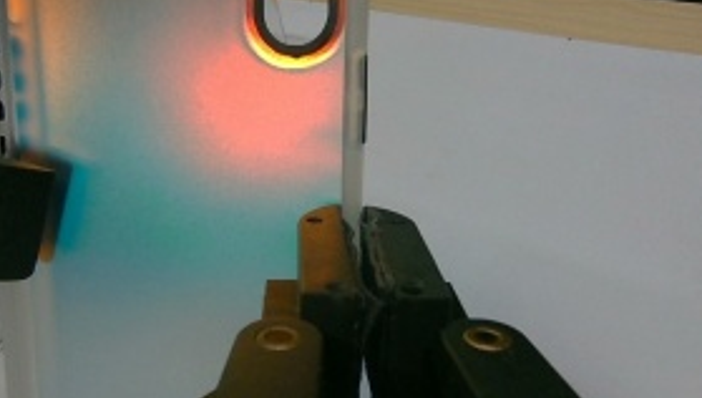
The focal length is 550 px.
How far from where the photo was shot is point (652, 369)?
0.20 metres

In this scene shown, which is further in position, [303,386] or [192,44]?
[192,44]

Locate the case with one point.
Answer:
(177, 144)

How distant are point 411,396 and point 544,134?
24.6 cm

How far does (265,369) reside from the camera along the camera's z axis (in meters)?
0.07

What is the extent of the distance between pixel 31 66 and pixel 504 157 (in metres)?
0.23

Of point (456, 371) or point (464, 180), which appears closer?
point (456, 371)

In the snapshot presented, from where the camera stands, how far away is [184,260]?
128mm

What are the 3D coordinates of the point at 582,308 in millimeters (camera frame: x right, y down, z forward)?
(92, 44, 225)

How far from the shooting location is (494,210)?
0.878 feet

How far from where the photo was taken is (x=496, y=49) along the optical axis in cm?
36.0

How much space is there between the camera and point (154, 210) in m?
0.11

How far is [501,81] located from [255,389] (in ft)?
1.01

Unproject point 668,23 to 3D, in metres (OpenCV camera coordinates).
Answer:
(0.211, -0.117, 0.387)

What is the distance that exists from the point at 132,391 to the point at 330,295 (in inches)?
3.72

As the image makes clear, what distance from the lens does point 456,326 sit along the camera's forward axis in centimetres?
7.6

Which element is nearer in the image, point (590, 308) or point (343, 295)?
point (343, 295)

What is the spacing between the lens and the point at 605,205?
0.854ft
